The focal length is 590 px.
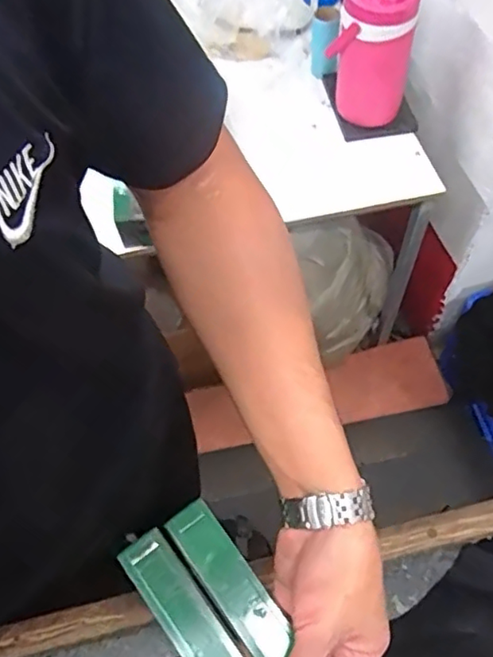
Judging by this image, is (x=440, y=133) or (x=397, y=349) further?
(x=397, y=349)

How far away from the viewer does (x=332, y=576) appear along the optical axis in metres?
0.349

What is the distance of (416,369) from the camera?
169.7cm

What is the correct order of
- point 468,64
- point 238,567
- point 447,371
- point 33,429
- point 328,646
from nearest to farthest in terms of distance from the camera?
point 33,429
point 328,646
point 238,567
point 468,64
point 447,371

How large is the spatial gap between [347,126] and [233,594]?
3.390ft

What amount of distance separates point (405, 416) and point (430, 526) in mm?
1153

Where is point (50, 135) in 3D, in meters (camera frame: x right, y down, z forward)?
(-0.078, -0.077, 0.246)

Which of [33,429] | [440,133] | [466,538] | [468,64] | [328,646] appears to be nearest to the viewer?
[33,429]

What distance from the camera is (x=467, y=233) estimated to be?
1378mm

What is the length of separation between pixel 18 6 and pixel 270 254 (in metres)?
0.199

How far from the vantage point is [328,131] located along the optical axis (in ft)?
4.078

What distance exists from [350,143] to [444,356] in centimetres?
74.6

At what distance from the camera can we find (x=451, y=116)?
131.4cm

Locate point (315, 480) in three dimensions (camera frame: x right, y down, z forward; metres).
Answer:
(0.044, 0.096, 0.371)

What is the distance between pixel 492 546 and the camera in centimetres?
51.1

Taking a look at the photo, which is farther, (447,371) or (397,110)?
(447,371)

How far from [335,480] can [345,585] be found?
0.200ft

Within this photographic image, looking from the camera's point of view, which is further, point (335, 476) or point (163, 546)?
point (163, 546)

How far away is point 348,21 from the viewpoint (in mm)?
1042

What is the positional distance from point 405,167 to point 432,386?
0.699m

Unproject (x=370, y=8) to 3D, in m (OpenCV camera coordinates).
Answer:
(0.216, -0.555, 1.027)

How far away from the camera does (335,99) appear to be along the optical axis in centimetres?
128.2

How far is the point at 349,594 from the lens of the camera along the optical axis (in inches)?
13.61
